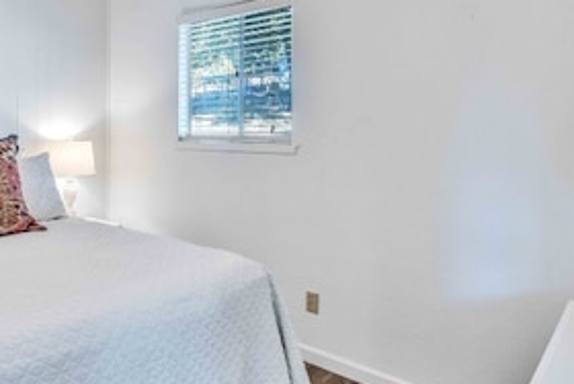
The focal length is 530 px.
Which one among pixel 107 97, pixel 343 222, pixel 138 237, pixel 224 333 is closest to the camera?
pixel 224 333

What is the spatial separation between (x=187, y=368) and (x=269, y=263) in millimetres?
1518

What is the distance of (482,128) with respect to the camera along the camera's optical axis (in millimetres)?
2487

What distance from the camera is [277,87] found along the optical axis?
3.06 metres

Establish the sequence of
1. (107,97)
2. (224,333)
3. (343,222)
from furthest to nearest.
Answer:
(107,97)
(343,222)
(224,333)

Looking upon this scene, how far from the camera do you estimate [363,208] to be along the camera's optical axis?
2.81 m

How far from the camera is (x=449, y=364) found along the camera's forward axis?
8.73 ft

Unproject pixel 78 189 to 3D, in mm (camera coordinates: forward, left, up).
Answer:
(3655, 1548, 11)

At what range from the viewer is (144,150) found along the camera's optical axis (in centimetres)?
366

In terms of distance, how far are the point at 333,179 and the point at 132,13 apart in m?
1.98

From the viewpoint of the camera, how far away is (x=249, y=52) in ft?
10.3

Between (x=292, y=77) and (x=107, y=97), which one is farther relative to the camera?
(x=107, y=97)

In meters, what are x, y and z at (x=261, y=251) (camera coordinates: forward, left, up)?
(3.17, 0.19, -0.34)

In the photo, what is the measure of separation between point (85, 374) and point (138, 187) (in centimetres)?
252

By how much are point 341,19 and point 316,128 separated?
1.86ft

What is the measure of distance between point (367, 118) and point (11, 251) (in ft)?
5.88

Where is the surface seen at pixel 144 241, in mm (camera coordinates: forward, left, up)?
(2270, 642, -219)

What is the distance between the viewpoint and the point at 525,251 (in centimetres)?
245

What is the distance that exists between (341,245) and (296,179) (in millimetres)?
421

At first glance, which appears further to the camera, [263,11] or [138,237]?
[263,11]

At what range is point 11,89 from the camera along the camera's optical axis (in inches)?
123

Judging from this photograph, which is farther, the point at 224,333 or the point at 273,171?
the point at 273,171

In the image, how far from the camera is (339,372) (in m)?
2.96
